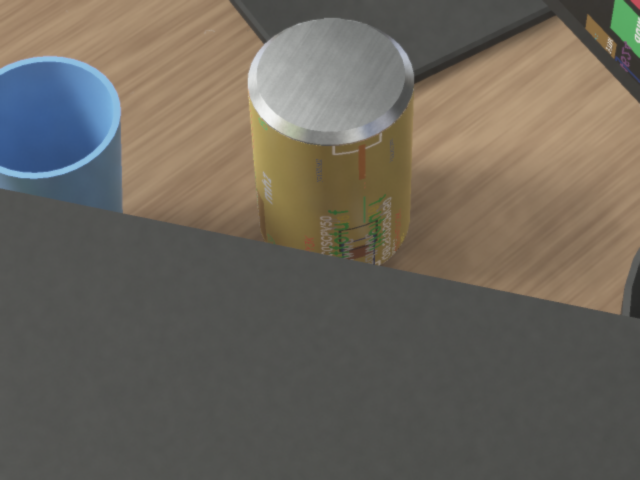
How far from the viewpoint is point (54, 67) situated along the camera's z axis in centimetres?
81.2

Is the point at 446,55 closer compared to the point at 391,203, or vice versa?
the point at 391,203

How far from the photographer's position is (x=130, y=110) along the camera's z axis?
0.933 metres

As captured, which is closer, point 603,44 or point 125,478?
point 125,478

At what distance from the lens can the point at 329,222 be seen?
0.827 m

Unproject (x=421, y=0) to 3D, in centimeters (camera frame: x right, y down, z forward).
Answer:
(5.4, -12.7, 96.0)

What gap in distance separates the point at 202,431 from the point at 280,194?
36.1 cm

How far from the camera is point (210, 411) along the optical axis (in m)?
0.474

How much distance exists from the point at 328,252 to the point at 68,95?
0.461 ft

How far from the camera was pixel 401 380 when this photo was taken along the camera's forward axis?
0.478 metres

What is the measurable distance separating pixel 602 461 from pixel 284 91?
1.193 ft

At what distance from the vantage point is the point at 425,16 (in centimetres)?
95.4

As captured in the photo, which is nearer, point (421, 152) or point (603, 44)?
point (603, 44)

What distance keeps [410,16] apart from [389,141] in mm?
176

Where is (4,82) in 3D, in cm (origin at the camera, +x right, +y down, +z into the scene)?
(-14.2, -7.1, 81.0)

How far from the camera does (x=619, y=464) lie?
462mm

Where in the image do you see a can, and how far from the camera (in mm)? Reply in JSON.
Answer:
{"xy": [333, 139], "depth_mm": 781}

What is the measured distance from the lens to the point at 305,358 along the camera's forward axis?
483mm
